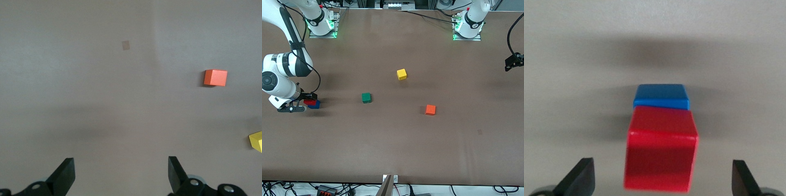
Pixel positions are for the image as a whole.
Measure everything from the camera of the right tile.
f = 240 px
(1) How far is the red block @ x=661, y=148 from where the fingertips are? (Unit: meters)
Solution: about 0.012 m
